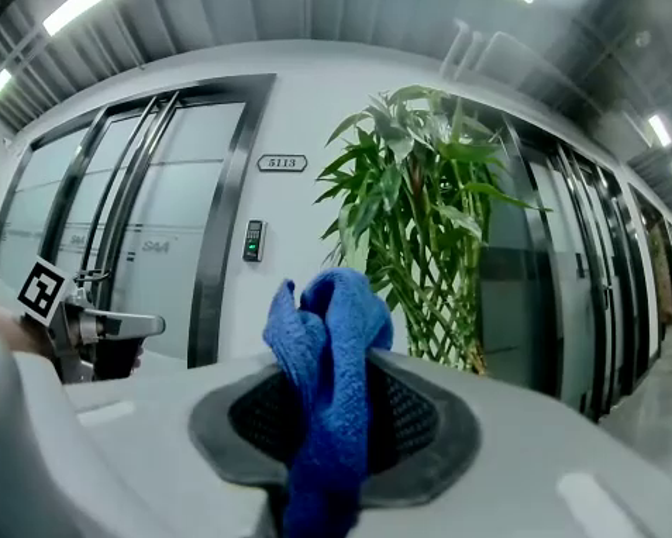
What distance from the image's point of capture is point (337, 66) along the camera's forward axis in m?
1.216

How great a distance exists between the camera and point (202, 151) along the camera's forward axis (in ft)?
3.530

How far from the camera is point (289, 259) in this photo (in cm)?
93.6

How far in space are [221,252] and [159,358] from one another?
2.097 feet

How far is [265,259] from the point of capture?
930 millimetres

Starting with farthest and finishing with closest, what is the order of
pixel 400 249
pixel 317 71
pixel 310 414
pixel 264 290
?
pixel 317 71 → pixel 264 290 → pixel 400 249 → pixel 310 414

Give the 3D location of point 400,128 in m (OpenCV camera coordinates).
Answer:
(0.154, -0.328, 0.424)

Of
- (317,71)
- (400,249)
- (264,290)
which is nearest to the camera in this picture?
(400,249)

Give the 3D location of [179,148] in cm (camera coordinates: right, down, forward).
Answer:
(-103.8, -76.0, 107.7)

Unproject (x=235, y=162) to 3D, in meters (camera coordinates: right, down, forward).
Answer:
(-0.544, -0.561, 0.996)

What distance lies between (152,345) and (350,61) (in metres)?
2.350

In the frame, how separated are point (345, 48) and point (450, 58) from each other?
907 millimetres

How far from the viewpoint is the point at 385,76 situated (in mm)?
1223

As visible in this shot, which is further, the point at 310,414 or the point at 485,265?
the point at 485,265

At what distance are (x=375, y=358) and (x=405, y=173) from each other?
46.7 cm

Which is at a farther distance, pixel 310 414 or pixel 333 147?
pixel 333 147

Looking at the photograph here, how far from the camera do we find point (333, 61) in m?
1.231

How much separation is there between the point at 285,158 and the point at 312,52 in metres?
1.228

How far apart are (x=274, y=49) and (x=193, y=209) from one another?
1592 millimetres

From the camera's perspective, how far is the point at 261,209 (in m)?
0.971

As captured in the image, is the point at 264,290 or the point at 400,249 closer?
the point at 400,249

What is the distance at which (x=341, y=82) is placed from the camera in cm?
117.6

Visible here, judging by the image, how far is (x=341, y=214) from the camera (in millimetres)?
445
